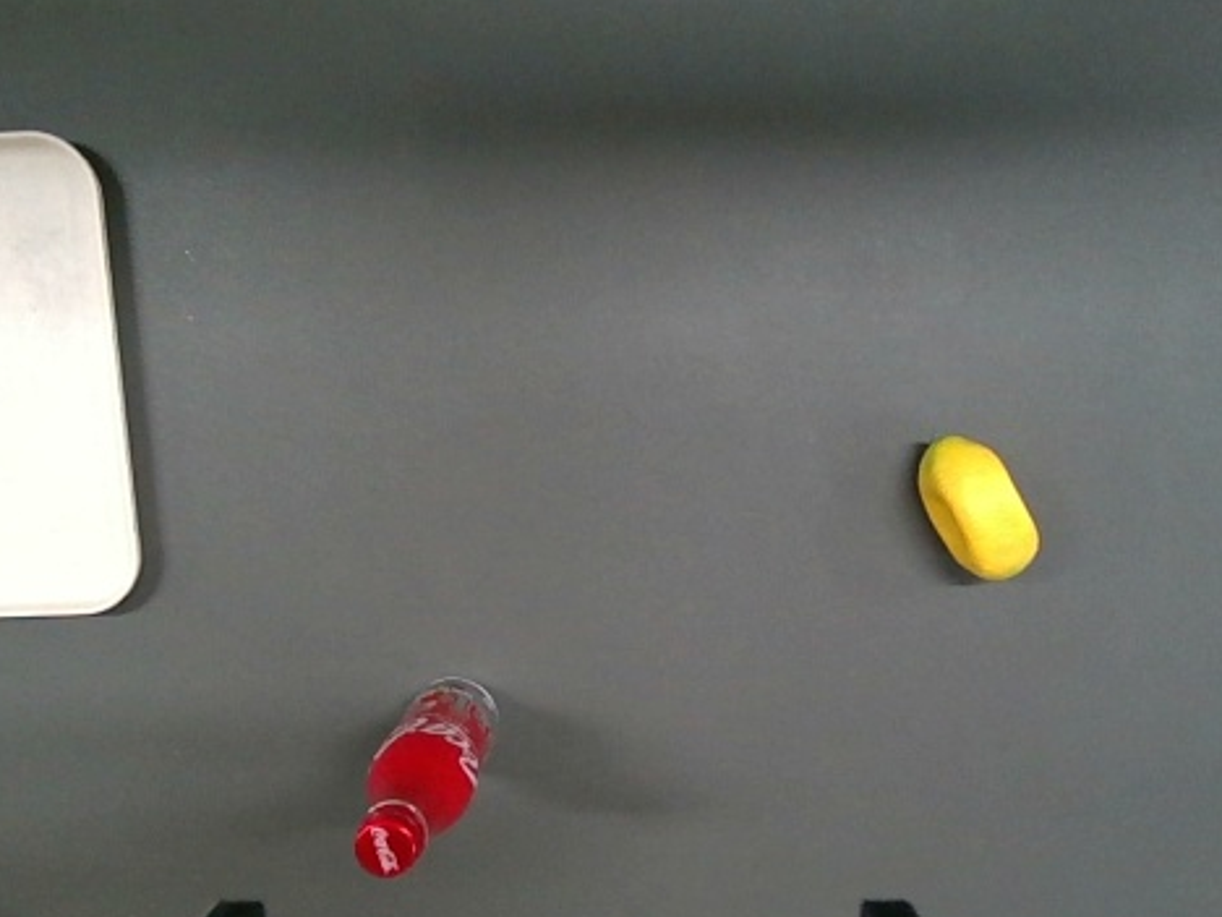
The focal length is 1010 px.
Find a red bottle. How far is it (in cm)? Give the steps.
Pixel: (426, 769)
Opposite edges: (377, 755), (468, 801)
Size in pixels = sqrt((468 - 377)**2 + (801 - 755)**2) = 102 px
Actual size ~ 4.9 cm
Distance = focal length * actual size / size in pixels = 1010 * 4.9 / 102 = 48.5 cm
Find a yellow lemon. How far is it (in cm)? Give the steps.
Pixel: (972, 497)
Opposite edges: (938, 439), (1013, 576)
Size in pixels = sqrt((1013 - 938)**2 + (576 - 439)**2) = 156 px
Actual size ~ 8.7 cm
Distance = focal length * actual size / size in pixels = 1010 * 8.7 / 156 = 56.3 cm
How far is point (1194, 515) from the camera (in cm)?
59.4
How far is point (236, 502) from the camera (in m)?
0.587
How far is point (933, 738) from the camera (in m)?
0.613
